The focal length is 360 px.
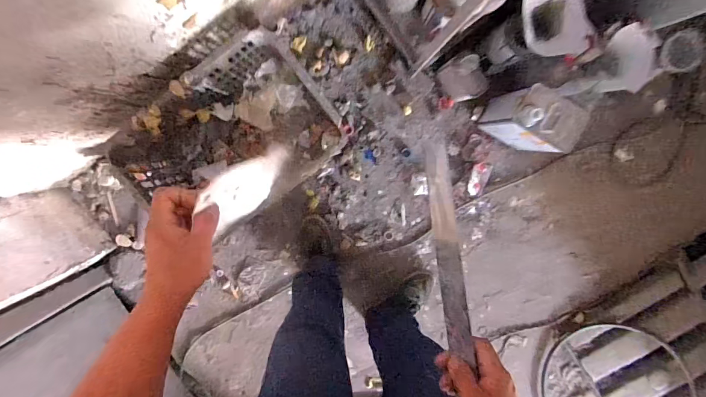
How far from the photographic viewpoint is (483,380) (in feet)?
1.383

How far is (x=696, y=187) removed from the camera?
119.8 centimetres

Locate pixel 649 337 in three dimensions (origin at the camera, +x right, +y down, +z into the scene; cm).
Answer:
(100.8, 47.4, 123.0)

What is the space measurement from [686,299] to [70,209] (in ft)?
6.463

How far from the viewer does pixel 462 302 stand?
43.4 centimetres

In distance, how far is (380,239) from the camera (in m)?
1.151

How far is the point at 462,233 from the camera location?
1.183 m

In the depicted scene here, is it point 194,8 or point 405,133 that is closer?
point 194,8

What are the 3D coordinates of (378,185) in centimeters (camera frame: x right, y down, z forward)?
(8.1, -4.1, 114.7)

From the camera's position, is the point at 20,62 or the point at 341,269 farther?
the point at 341,269

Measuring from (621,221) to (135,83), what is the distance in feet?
5.051

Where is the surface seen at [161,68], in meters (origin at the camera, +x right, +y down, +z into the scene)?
(-0.448, -0.303, 0.845)

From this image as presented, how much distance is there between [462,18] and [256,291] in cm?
97.9

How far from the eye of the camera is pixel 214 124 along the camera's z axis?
1.031 m

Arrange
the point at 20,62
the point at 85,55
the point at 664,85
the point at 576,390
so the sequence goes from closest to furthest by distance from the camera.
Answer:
the point at 20,62
the point at 85,55
the point at 664,85
the point at 576,390

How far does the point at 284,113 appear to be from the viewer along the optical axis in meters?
1.057

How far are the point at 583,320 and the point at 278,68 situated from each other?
1275 mm

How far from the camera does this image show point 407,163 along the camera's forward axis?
1.129 meters

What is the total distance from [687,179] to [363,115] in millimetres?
1063

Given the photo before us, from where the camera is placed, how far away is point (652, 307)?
121.8 centimetres

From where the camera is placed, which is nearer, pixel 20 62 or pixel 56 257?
pixel 20 62

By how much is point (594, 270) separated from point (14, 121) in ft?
5.446

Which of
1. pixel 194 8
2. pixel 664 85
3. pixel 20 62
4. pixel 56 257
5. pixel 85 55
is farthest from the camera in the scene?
pixel 664 85
